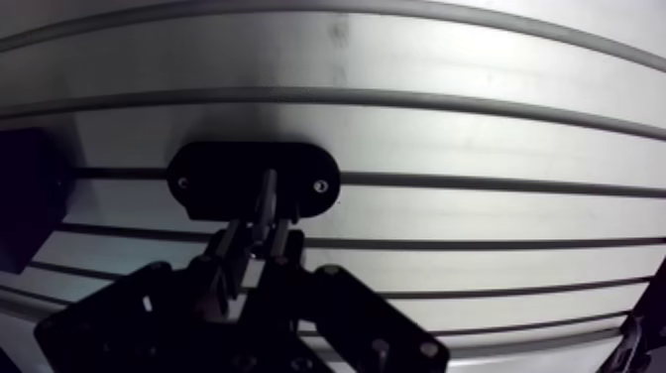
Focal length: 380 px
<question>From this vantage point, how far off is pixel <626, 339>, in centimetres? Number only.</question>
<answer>31.4</answer>
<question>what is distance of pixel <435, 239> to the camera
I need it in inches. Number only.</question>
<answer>9.8</answer>
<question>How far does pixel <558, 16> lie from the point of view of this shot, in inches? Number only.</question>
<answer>6.5</answer>
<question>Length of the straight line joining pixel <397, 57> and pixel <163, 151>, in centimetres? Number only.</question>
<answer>14.7</answer>
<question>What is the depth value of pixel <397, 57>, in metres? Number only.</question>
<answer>0.184</answer>
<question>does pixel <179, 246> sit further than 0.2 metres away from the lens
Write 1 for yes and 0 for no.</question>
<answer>1</answer>
